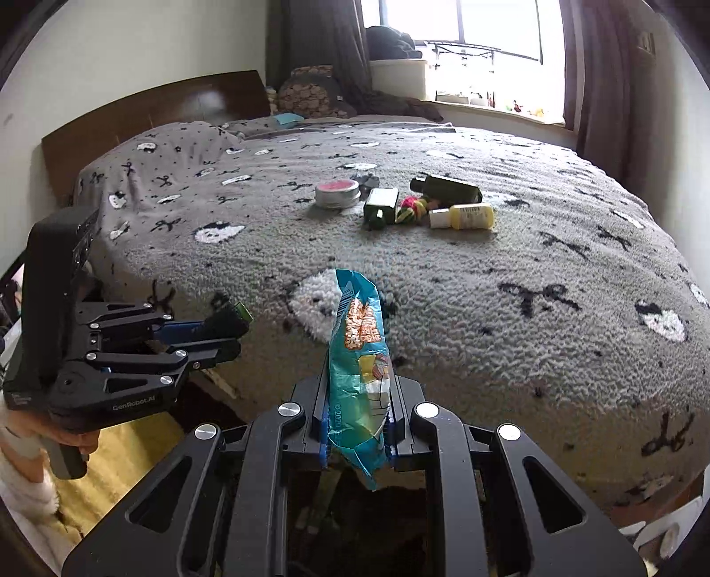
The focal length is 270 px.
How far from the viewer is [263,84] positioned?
1437 millimetres

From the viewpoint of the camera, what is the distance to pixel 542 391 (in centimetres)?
15.1

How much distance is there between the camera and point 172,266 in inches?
12.68

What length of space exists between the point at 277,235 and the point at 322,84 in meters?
1.70

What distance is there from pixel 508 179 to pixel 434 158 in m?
0.19

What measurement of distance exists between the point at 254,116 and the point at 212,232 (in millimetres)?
1601

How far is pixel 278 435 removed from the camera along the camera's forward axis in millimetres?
65

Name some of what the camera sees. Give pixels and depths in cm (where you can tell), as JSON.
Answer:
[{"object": "wooden headboard", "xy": [147, 116]}, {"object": "blue snack wrapper", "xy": [360, 355], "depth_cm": 9.4}]

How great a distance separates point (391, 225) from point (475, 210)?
10.8cm

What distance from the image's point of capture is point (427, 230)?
320mm

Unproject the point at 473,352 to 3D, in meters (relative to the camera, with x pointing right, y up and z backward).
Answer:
(0.087, -0.044, -0.183)

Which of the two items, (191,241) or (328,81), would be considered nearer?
(191,241)

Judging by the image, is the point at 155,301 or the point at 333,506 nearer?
the point at 155,301

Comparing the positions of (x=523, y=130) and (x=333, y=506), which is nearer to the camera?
(x=333, y=506)

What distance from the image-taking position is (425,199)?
0.35 meters

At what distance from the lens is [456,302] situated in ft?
0.70

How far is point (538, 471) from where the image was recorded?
0.05 m

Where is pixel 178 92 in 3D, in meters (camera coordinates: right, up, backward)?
(-0.959, 1.083, -0.953)
